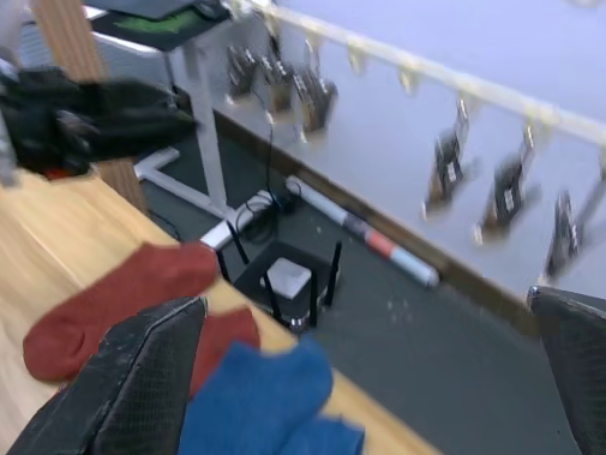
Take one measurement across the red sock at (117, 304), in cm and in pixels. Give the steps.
Physical size ≈ 18.5 cm
Edge pixels: (26, 364), (207, 246)
Apparent size = √((207 − 26)² + (364 − 246)²) = 216 px
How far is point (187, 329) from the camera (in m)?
0.095
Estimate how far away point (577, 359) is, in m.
0.087
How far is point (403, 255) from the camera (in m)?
1.331
